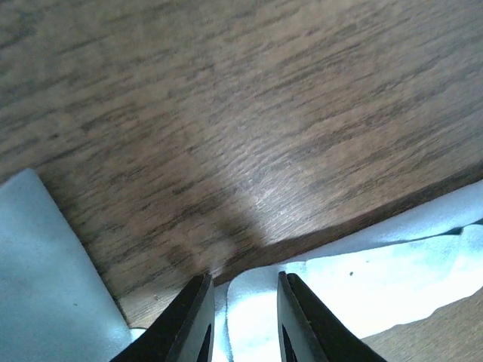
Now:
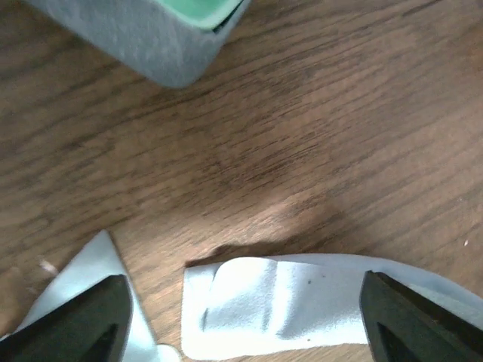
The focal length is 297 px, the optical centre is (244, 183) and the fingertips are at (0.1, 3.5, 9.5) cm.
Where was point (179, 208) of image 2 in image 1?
[153, 139]
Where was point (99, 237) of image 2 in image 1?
[25, 181]
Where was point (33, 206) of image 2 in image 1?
out of view
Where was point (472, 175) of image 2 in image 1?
out of view
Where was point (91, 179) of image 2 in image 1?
[1, 87]
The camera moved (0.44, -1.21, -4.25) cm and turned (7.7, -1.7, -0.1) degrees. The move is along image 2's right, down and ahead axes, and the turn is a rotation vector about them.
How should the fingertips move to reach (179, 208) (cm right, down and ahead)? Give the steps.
Same point in image 1: (153, 139)
Lens distortion: small
With the camera's turn undone = (153, 139) rotated by (-7.7, 1.7, 0.1) degrees = (164, 179)
Disparity in y = 179 − 208 = -29 px
Pixels from centre = 179 − 183 = -4 px
Depth = (focal length × move down − pixels from centre × move ahead) / disparity = (297 × (-1.21) − (-4) × (-4.25)) / (-29) = (-359.37 − 17) / (-29) = -376.37 / (-29) = 13.0 cm
Right of the camera = (x − centre x) × depth / focal length = (179 − 244) × 13.0 / 297 = -2.8 cm
Down from the camera = (y − centre y) × depth / focal length = (208 − 183) × 13.0 / 297 = 1.1 cm
Offset = (right, down, depth) − fingertips = (-2.8, 1.1, 13.0) − (0.1, 3.5, 9.5) = (-2.9, -2.4, 3.5) cm
Between the fingers? no
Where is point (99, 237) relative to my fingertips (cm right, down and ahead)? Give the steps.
Same point in image 1: (25, 181)
Lens distortion: small
With the camera's turn undone = (25, 181) rotated by (-7.7, 1.7, 0.1) degrees = (37, 220)
Disparity in x = 37 − 99 = -62 px
Pixels from centre = 37 − 244 = -207 px
Depth = (focal length × move right − pixels from centre × move ahead) / disparity = (297 × 0.44 − (-207) × (-4.25)) / (-62) = (130.68 − 879.75) / (-62) = -749.07 / (-62) = 12.1 cm
Right of the camera = (x − centre x) × depth / focal length = (99 − 244) × 12.1 / 297 = -5.9 cm
Down from the camera = (y − centre y) × depth / focal length = (237 − 183) × 12.1 / 297 = 2.2 cm
Offset = (right, down, depth) − fingertips = (-5.9, 2.2, 12.1) − (0.1, 3.5, 9.5) = (-6.0, -1.3, 2.6) cm
Between the fingers? no
